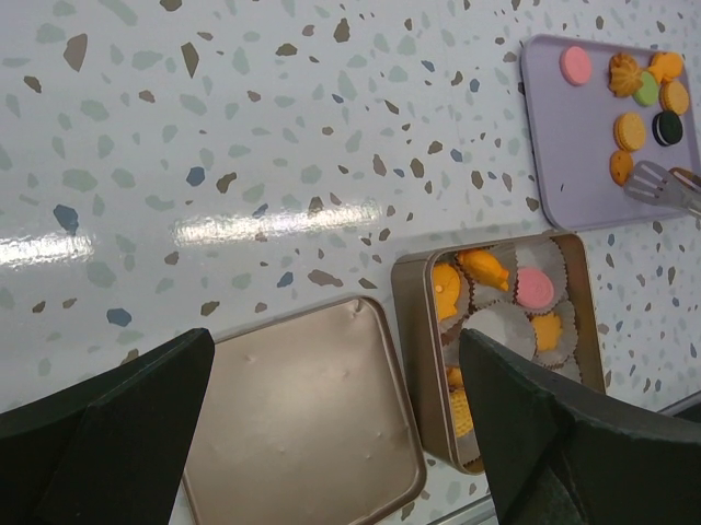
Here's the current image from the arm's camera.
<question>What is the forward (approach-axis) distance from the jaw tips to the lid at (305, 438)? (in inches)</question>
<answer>1.7 in.</answer>
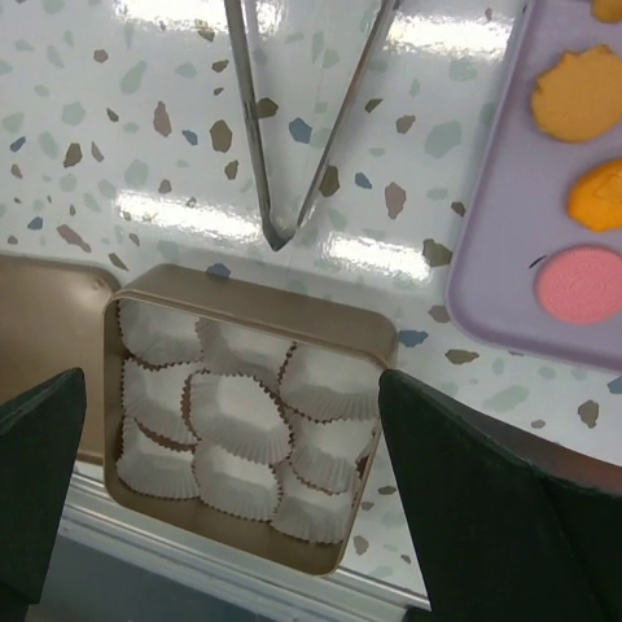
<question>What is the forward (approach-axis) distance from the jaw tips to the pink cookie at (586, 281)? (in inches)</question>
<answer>4.2 in.</answer>
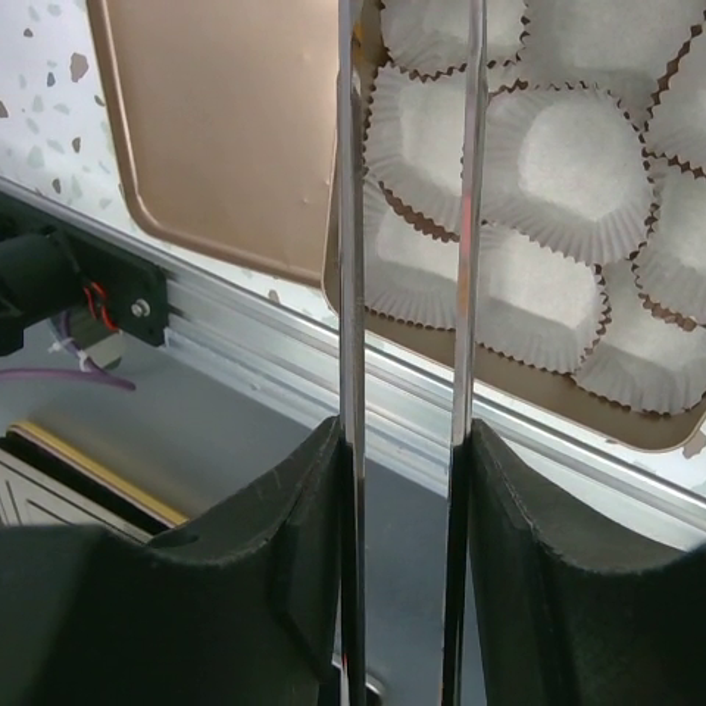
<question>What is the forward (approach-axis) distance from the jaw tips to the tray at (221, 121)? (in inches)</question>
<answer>9.4 in.</answer>
